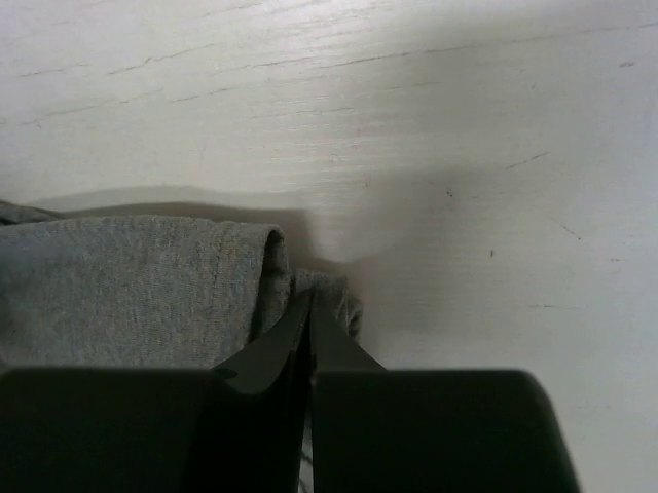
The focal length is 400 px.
**Next: point (128, 331) or point (572, 448), which is closer to the camera?**
Point (128, 331)

**point (226, 47) vs point (173, 348), which is further away**
Point (173, 348)

**If you stretched a string from point (413, 95) straight to point (173, 348), how long would it be in inches?**
5.2 inches

**How far from the camera would you say point (413, 95) is in inches?**
4.9 inches

**Please tell me the depth of point (529, 63) as seen from the camera. (in inches)**
4.5 inches

**From where this photo was taken, how far away is point (170, 281) in inches?**
6.0 inches

